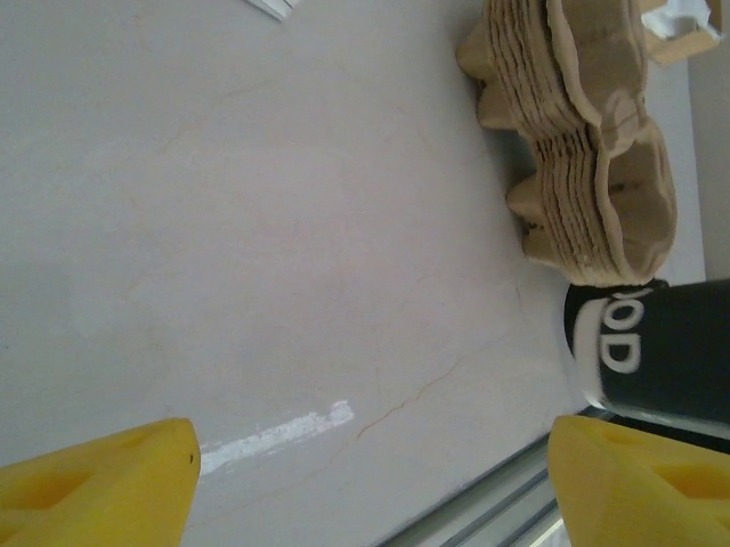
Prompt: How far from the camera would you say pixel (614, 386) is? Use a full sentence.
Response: From the lens, pixel (614, 386) is about 22.7 centimeters away.

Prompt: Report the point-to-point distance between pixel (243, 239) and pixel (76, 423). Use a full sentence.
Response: distance from pixel (243, 239) to pixel (76, 423) is roughly 10.1 centimeters

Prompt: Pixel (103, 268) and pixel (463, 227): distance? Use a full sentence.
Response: The distance separating pixel (103, 268) and pixel (463, 227) is roughly 22.0 centimeters.

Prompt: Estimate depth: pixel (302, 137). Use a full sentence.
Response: Seen from the camera, pixel (302, 137) lies at a depth of 23.7 centimeters.

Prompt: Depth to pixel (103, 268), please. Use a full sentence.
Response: Relative to the camera, pixel (103, 268) sits at a depth of 17.9 centimeters.

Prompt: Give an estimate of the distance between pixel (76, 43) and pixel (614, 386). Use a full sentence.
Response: The actual distance between pixel (76, 43) and pixel (614, 386) is close to 28.8 centimeters.

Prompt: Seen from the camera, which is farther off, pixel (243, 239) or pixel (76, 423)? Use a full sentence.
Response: Checking pixel (243, 239) against pixel (76, 423), the farther from the camera turns out to be pixel (243, 239).

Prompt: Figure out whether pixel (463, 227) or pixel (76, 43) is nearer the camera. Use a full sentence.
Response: Of the two, pixel (76, 43) and pixel (463, 227), the one nearest the camera is pixel (76, 43).

